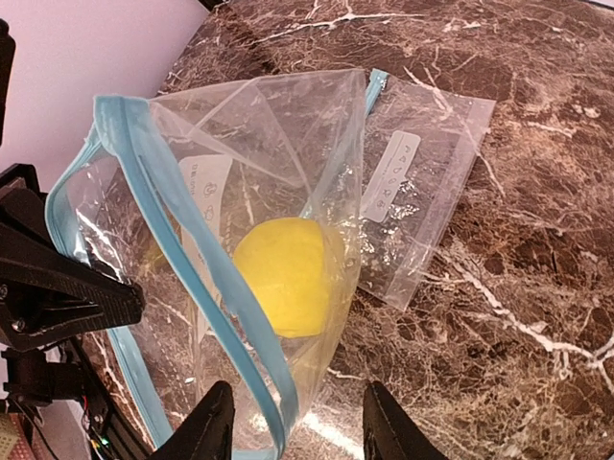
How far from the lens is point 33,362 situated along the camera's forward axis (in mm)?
338

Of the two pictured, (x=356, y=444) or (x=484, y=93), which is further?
(x=484, y=93)

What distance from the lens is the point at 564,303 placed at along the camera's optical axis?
182 millimetres

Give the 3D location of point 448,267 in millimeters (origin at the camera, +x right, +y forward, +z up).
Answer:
(116, 236, -29)

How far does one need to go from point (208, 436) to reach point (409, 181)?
0.252 m

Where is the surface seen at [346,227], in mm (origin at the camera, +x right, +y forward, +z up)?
(42, 284, 3)

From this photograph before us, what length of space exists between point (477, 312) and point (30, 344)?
27.8 cm

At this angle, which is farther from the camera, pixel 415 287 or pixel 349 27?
pixel 349 27

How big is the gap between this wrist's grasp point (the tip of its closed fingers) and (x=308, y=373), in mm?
174

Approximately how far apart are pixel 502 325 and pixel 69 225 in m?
0.268

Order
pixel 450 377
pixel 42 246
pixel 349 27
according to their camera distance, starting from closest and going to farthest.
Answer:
pixel 42 246 < pixel 450 377 < pixel 349 27

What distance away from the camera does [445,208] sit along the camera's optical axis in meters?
0.248

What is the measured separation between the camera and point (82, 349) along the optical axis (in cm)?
45.3

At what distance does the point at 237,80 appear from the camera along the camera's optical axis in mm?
428

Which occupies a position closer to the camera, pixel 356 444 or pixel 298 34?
pixel 356 444

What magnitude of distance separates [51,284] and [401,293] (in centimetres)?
23.1

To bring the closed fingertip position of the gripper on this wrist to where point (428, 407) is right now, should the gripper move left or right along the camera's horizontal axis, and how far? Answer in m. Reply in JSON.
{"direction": "right", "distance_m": 0.098}

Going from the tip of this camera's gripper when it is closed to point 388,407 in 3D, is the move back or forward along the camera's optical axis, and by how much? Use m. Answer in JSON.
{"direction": "back", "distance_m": 0.019}

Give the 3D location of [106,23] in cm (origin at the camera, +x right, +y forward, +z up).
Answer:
(-35.9, 45.6, 38.7)

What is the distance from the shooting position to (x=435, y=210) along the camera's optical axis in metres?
0.252

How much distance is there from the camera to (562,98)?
0.214m

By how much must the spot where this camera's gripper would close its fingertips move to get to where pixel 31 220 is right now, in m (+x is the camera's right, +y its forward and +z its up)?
(-0.111, 0.012, 0.056)

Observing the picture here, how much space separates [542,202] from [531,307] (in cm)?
8.2

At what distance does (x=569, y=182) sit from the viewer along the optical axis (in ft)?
0.655

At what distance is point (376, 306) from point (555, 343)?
5.81 inches

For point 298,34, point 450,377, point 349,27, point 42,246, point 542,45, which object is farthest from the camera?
point 298,34

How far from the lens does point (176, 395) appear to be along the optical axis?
0.329m
